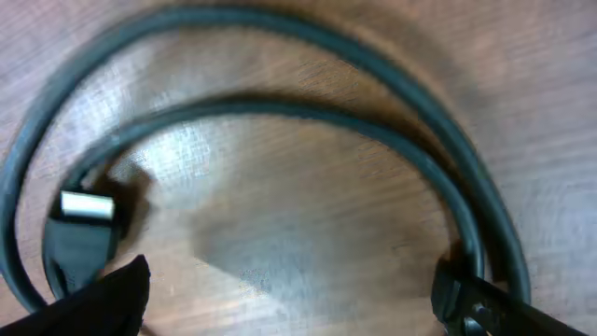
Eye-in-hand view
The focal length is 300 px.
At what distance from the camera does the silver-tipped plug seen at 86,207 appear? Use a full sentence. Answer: The silver-tipped plug seen at 86,207 sits 3.9 in from the camera.
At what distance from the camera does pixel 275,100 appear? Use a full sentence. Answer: Pixel 275,100 sits 3.5 in from the camera.
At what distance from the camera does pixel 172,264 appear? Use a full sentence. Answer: Pixel 172,264 sits 4.5 in from the camera.
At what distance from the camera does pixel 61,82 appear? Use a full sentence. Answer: Pixel 61,82 sits 3.9 in from the camera.
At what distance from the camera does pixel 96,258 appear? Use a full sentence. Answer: Pixel 96,258 sits 4.1 in from the camera.
